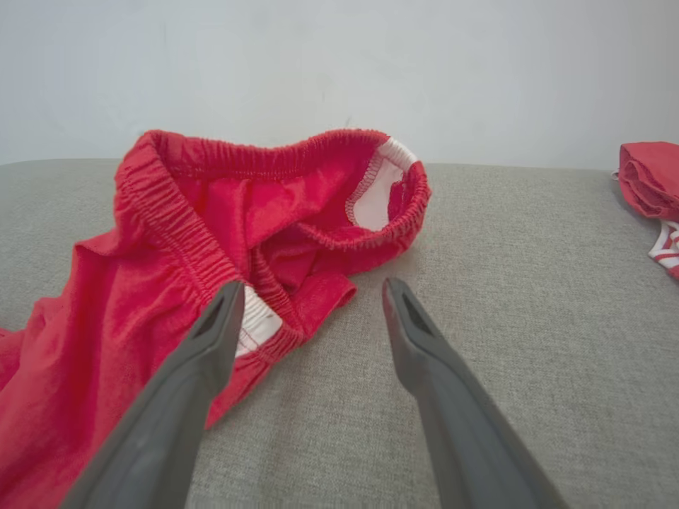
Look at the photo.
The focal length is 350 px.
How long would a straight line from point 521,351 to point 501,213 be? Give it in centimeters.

roughly 14.0 centimeters

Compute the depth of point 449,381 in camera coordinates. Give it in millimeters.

roughly 73 millimeters

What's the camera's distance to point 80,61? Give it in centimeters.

roughly 58.8 centimeters

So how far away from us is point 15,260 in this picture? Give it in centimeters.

roughly 25.4 centimeters

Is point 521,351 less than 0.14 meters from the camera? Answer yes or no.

no

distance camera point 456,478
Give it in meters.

roughly 0.059 meters

